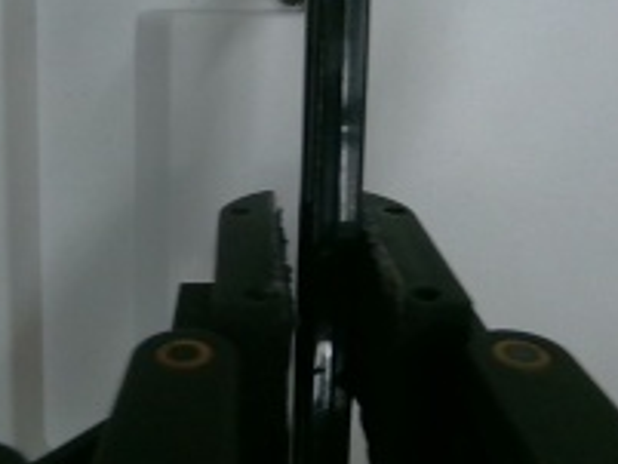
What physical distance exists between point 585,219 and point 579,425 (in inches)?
3.16

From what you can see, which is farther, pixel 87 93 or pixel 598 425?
pixel 87 93

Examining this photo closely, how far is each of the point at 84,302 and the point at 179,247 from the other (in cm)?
2.4

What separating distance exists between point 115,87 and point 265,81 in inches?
1.17

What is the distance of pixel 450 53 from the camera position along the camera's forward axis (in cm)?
12.9

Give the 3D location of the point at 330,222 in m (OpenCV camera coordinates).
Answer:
(0.002, -0.001, 0.081)

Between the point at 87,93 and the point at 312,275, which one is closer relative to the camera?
the point at 312,275

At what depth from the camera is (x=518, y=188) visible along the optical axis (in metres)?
0.134

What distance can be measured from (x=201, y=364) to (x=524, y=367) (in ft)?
0.111

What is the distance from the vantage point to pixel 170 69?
5.00 inches

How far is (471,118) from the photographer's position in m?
0.131

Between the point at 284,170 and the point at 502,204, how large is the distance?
1.73 inches

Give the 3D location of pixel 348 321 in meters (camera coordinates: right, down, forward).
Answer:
(0.005, 0.011, 0.084)

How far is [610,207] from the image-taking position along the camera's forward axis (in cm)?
13.6

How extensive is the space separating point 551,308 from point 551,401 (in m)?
0.076

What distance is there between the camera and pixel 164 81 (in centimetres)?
12.7

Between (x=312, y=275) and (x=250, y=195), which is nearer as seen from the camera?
(x=312, y=275)

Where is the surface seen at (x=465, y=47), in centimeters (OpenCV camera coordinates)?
(3.0, -3.5, 12.9)

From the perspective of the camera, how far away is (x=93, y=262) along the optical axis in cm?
13.5

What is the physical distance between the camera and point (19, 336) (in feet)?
0.447

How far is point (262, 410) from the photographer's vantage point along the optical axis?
0.251 ft
